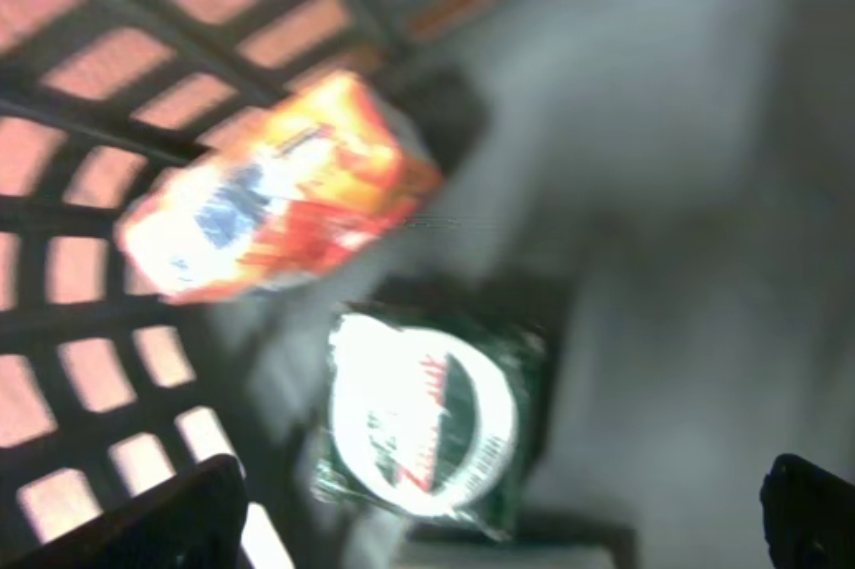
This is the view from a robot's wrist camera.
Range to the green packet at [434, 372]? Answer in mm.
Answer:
161 mm
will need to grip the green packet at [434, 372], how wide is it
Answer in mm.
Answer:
62 mm
